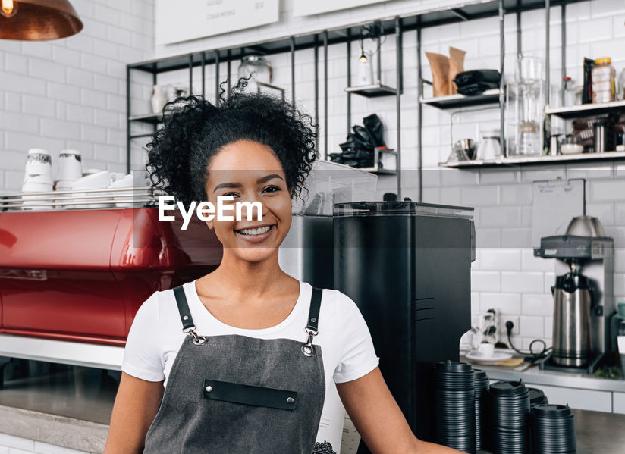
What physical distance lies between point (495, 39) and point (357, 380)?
10.1ft

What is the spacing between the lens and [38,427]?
1.94 metres

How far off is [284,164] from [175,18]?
13.0ft

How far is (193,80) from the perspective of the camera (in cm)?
506

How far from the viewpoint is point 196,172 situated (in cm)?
138

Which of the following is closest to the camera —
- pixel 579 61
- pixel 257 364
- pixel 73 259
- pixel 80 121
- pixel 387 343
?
pixel 257 364

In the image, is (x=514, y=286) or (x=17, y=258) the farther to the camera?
(x=514, y=286)

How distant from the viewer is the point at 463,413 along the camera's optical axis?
4.94 ft

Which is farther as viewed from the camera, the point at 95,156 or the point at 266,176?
the point at 95,156

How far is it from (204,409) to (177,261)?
2.43 feet

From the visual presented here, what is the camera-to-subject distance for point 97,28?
4724mm

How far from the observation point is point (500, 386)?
1.53 meters

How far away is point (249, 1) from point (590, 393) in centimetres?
307

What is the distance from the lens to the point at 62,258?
6.62 ft

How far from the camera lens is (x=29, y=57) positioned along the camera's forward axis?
4.24m

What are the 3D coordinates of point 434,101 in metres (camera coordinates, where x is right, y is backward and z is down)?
(0.63, -3.90, -0.65)

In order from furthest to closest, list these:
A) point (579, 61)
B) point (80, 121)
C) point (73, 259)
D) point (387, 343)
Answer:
point (80, 121), point (579, 61), point (73, 259), point (387, 343)

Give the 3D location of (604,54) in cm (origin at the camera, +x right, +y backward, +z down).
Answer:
(142, -373, -84)

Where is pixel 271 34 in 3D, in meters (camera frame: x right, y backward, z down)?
(-0.26, -4.74, -1.22)

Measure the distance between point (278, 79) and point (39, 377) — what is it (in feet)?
9.19

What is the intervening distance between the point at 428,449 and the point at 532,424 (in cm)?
25

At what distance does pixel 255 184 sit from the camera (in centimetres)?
130

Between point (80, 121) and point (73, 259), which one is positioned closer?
point (73, 259)
